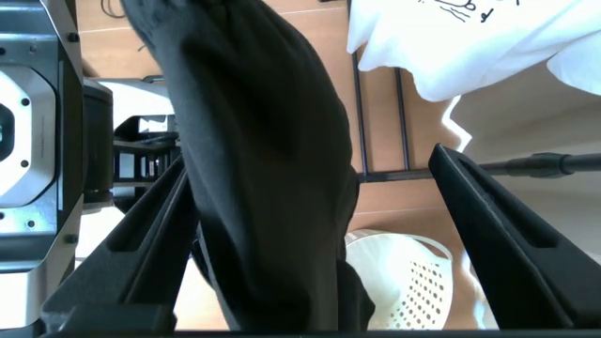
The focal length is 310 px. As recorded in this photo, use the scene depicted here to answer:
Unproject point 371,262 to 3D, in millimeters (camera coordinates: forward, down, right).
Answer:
(984, 303, 244)

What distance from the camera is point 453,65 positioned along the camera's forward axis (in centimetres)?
70.3

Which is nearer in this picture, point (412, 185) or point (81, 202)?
point (81, 202)

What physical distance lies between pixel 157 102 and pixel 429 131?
992 millimetres

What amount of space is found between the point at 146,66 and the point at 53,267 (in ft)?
3.35

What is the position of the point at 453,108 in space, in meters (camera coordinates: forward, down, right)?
(1.159, -0.234, 0.604)

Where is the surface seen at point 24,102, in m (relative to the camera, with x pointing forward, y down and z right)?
(0.297, -0.066, -0.268)

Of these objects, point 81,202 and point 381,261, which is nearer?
point 81,202

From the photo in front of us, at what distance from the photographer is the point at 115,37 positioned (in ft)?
3.77

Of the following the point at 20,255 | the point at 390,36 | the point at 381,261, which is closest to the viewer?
the point at 20,255

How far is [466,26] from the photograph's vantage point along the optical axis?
23.13 inches

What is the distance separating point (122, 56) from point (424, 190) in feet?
4.11

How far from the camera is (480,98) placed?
3.494ft

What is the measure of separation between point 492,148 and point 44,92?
112.8 cm

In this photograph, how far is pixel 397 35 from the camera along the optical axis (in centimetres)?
69.1

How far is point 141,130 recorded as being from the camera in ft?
3.42

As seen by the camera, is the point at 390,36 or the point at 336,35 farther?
the point at 336,35

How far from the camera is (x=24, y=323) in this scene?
0.28 m

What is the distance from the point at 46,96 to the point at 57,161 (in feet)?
0.22

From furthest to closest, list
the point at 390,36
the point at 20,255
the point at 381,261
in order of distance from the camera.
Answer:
the point at 381,261, the point at 390,36, the point at 20,255

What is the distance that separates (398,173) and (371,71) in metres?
0.40

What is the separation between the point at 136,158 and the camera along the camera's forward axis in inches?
37.27

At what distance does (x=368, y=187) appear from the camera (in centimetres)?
114.1
